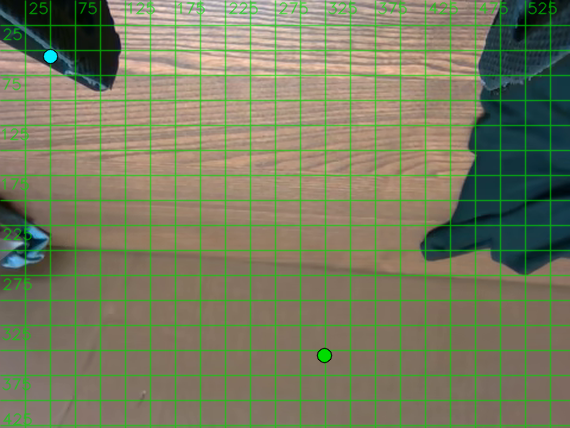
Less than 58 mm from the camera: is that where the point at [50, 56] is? no
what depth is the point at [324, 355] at 534 mm, roughly.
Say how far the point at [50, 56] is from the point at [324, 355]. My estimate is 523 mm.
